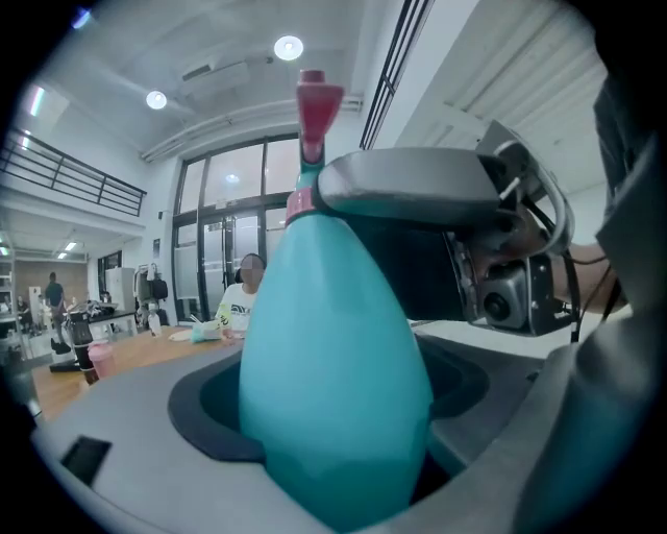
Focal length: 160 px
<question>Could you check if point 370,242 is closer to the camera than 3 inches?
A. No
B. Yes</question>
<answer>A.</answer>
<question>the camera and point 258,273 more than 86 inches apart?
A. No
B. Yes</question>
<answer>A.</answer>
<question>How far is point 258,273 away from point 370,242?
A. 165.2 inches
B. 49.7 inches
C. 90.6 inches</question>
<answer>B.</answer>
